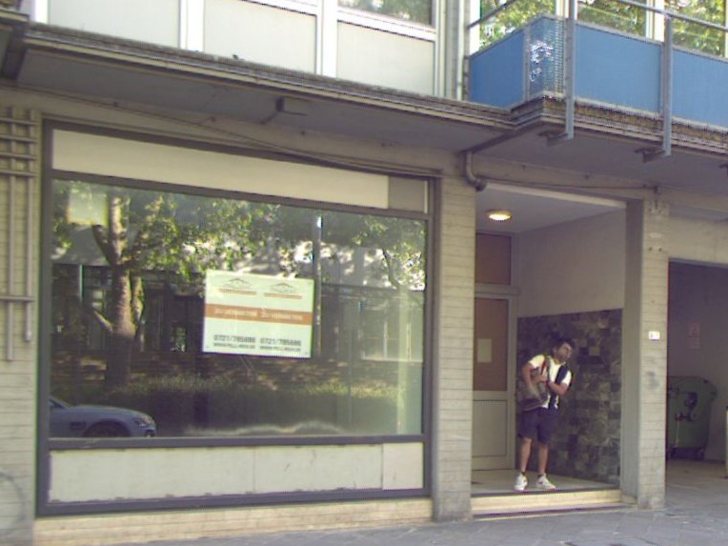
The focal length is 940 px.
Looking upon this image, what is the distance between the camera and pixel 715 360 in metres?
16.2

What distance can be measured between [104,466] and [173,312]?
1162cm

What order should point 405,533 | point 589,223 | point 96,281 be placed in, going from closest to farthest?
1. point 405,533
2. point 589,223
3. point 96,281

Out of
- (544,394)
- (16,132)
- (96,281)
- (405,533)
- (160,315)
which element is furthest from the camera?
(160,315)

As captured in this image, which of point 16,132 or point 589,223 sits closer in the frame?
point 16,132

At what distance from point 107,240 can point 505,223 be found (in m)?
6.28

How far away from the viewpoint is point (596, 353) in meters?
10.8

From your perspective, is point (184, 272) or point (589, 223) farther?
point (184, 272)

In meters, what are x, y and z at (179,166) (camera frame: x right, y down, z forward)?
(-1.56, -0.86, 8.45)

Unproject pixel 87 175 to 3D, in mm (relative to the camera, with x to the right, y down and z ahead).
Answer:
(-2239, -744, 8133)

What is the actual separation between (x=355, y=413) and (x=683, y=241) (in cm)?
454

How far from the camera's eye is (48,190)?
8544 mm

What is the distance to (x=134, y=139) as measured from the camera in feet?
27.4

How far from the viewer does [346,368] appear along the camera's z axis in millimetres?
10889

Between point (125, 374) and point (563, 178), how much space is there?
46.8ft

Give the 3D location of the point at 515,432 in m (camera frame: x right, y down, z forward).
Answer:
(1.66, 1.67, 10.06)

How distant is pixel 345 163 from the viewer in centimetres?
902

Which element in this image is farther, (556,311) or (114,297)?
(114,297)

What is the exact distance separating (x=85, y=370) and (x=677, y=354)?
12814mm

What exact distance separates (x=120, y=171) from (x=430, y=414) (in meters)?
3.53

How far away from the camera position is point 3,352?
7.65 meters

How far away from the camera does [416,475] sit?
9.17 m

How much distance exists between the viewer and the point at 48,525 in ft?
25.3
